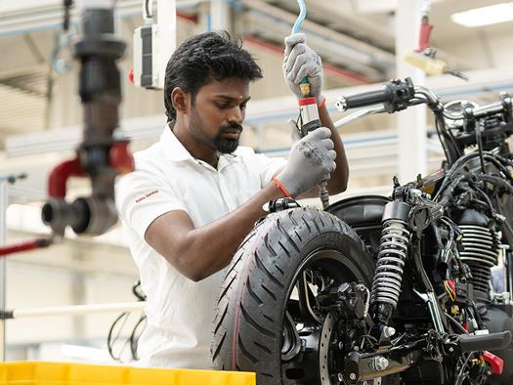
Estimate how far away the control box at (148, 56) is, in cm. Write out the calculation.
Edges: (144, 24), (147, 89)
Physical size ≈ 21.2 cm
Size in pixels = √((147 − 144)² + (89 − 24)²) = 65 px
Focal length ≈ 1130 px
Distance = focal length × physical size ÷ size in pixels = 1130 × 21.2 ÷ 65 = 368.6 cm
